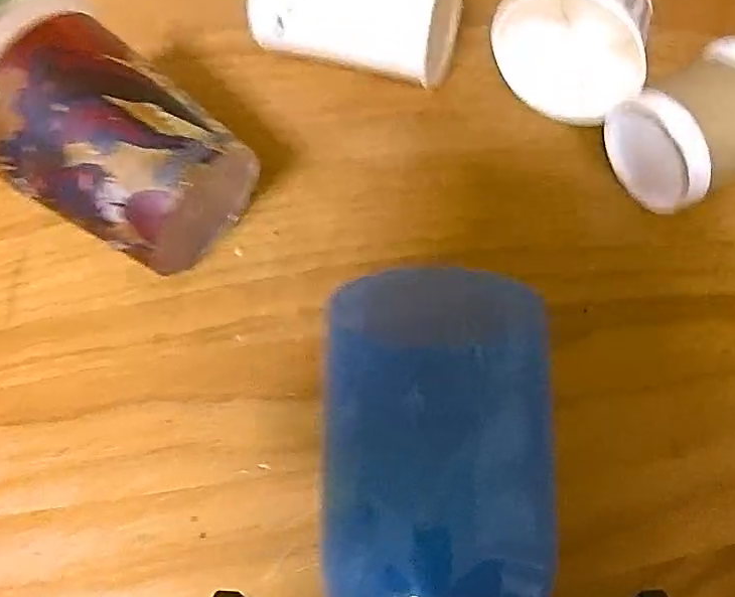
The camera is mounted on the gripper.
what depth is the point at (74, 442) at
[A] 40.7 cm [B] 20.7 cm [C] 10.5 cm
B
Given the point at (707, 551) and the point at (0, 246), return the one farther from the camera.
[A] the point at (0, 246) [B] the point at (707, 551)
A
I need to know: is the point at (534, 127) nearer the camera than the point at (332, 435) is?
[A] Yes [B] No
B
